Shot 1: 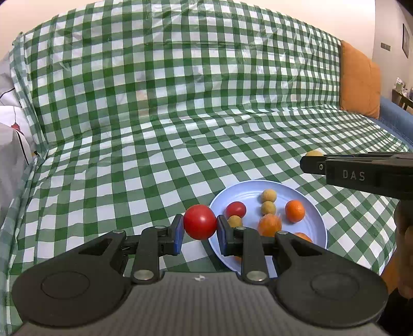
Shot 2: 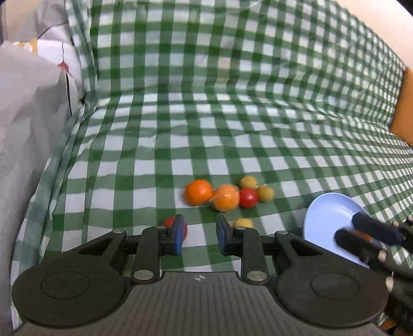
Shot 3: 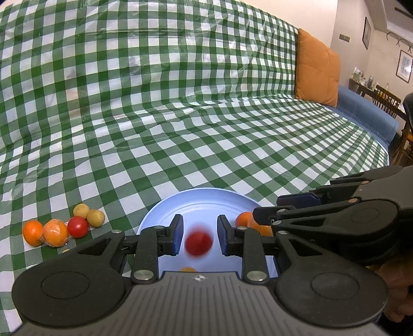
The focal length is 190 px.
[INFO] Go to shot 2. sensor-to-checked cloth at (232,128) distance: 396mm
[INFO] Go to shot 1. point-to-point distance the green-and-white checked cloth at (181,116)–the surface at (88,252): 559mm
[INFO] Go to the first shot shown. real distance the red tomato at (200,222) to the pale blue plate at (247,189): 223mm
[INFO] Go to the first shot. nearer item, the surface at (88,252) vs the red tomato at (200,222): The surface at (88,252)
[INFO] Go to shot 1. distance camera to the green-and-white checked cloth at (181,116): 589mm
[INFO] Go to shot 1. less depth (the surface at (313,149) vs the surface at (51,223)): The surface at (51,223)
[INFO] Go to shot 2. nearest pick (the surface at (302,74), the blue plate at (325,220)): The blue plate at (325,220)
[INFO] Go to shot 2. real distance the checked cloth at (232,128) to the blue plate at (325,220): 258mm
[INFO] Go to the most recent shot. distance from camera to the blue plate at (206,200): 291mm
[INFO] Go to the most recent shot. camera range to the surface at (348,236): 69mm
